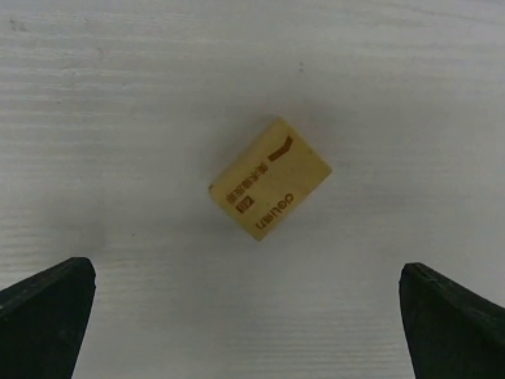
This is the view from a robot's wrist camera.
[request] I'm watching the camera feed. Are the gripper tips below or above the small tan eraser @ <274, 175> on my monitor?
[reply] below
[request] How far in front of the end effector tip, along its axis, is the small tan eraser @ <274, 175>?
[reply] 0.9 inches
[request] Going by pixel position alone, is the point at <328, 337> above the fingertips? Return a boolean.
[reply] false
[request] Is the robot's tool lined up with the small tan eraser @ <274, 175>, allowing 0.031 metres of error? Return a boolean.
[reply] true
